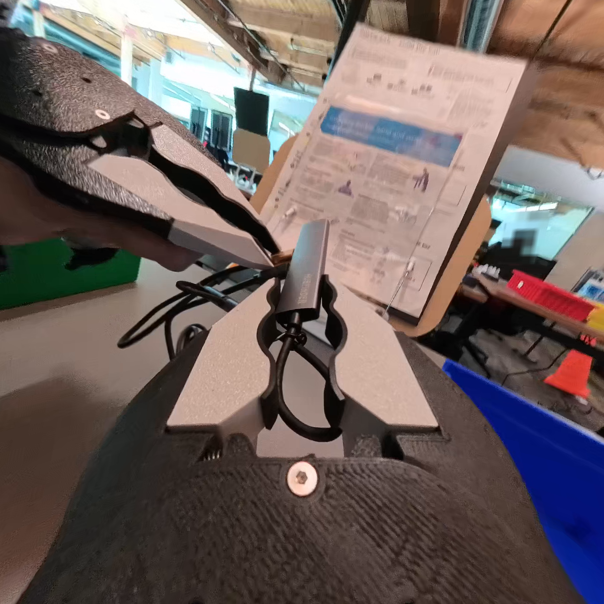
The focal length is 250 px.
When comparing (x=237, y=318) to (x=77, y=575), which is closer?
(x=77, y=575)

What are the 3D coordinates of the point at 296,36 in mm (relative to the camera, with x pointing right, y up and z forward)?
(-113, 5156, 4912)

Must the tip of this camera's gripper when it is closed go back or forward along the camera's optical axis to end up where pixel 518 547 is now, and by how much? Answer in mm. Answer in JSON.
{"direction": "back", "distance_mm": 108}

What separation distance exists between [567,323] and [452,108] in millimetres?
1466

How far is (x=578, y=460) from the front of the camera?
0.820 feet

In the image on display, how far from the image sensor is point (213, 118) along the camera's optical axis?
2.48m

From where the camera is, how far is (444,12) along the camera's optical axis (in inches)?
106.26

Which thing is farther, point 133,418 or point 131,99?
point 131,99

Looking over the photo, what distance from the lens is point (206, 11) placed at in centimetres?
489.4

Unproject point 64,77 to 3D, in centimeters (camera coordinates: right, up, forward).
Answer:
(-11.6, 11.0, 12.4)

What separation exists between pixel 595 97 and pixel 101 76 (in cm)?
600.0

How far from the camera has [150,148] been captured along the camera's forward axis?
14.6cm

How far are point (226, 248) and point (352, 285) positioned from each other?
0.791 feet

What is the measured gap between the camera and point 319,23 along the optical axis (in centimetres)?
467.7

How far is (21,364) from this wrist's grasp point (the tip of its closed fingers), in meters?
0.27

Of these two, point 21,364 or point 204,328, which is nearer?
point 21,364

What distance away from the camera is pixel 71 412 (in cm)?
20.8

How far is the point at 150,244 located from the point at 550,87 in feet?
19.51

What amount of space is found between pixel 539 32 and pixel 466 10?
36.16 inches

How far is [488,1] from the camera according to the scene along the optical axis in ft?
6.97

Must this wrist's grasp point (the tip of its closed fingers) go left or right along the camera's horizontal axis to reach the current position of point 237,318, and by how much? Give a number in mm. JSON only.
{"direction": "left", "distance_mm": 25}

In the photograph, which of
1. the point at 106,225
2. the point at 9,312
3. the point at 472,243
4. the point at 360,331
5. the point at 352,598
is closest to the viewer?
the point at 352,598

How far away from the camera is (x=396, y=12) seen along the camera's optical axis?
12.343 feet

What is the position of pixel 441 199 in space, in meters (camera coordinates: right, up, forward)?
(0.200, 0.146, 0.363)

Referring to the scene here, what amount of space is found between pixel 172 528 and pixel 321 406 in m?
0.28

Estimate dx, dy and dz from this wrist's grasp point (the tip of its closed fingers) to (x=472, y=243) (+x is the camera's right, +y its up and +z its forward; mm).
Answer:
(235, 67, 196)

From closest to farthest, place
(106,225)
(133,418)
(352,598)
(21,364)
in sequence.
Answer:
(352,598) < (133,418) < (106,225) < (21,364)
